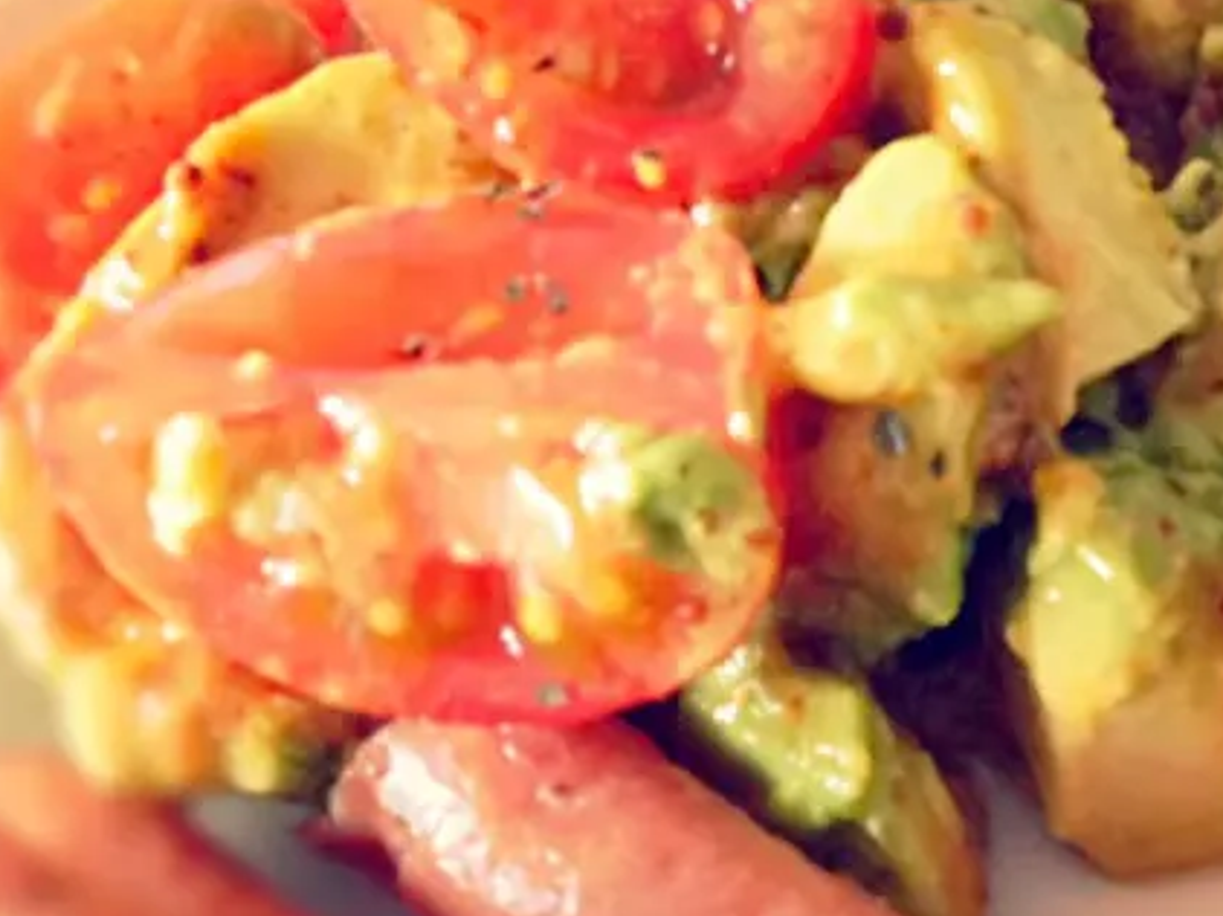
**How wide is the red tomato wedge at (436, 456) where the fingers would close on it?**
2.7 cm

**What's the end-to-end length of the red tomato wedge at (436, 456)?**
3.7 cm

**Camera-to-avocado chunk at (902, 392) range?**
20.5 cm

